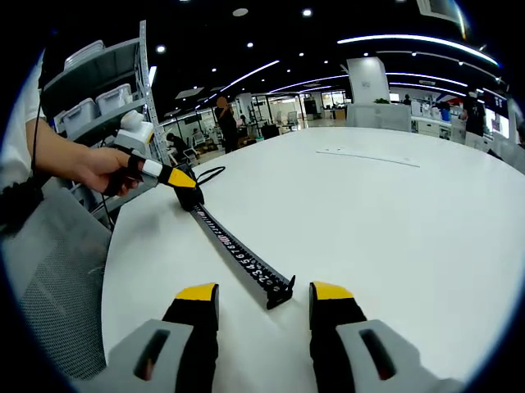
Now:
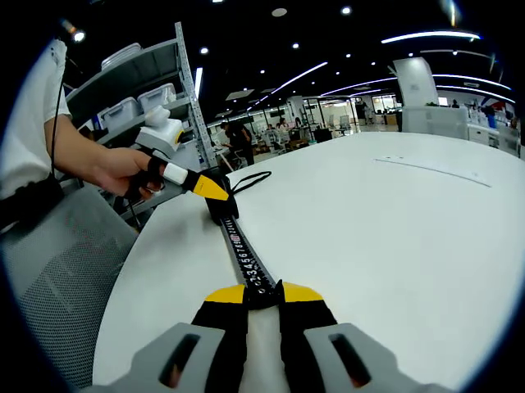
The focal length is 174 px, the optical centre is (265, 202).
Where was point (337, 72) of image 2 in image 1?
[288, 70]
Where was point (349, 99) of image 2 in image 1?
[297, 95]
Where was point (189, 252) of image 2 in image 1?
[169, 233]
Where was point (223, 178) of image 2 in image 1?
[190, 171]
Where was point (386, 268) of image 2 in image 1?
[321, 219]
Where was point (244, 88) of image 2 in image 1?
[194, 87]
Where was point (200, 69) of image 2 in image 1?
[154, 68]
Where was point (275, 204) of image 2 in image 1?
[233, 190]
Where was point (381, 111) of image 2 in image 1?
[330, 107]
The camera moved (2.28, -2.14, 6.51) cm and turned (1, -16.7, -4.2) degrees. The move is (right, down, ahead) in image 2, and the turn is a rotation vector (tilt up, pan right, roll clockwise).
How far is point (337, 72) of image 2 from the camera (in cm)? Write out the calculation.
Same point in image 1: (288, 70)
Lens distortion: too large to triangulate
Depth by eye ~ 406.5 cm
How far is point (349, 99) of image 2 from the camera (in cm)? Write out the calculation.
Same point in image 1: (297, 95)
Lens distortion: too large to triangulate
Depth by eye ~ 498.9 cm
